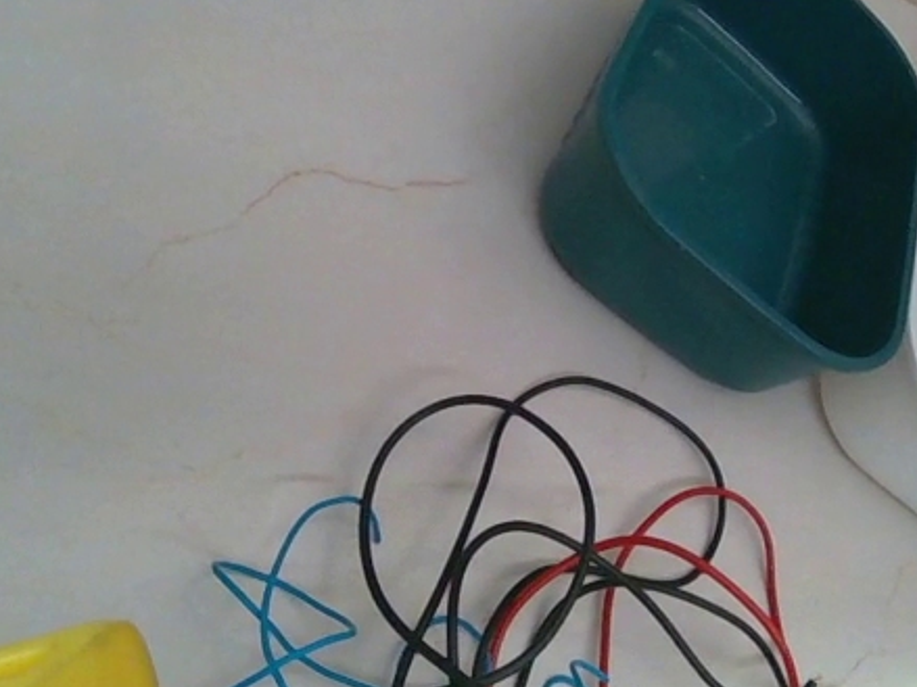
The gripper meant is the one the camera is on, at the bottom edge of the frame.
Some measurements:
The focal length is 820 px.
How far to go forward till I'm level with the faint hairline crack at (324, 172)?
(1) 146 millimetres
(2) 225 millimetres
(2) 225 millimetres
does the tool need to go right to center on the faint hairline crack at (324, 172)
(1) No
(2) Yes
(1) No
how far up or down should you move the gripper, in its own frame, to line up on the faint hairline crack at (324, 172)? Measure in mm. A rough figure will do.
Up: 4 millimetres
